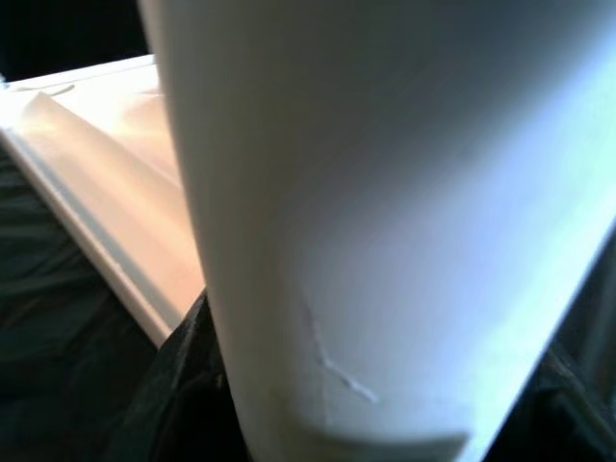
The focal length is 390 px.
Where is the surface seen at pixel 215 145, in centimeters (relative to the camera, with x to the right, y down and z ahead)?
(-1.1, -1.0, 4.7)

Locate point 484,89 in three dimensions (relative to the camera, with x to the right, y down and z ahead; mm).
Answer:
(18, -14, 38)

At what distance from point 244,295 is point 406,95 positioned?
1.32 inches

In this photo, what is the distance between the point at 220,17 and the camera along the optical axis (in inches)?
1.56

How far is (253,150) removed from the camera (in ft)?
0.145

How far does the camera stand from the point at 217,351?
6.4 centimetres

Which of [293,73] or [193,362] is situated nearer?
[293,73]

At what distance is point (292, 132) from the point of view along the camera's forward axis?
0.041m

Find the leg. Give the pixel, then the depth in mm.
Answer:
[367, 211], 44 mm

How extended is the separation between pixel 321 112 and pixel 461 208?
0.020m

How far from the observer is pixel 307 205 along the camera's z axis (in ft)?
0.145

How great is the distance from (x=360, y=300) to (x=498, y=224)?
0.063 feet

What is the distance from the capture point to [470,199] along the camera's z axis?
1.73 inches

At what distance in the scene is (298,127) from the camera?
41 millimetres

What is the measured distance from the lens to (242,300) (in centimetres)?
5.5

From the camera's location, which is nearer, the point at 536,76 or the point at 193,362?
the point at 536,76

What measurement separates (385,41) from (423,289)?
30 millimetres
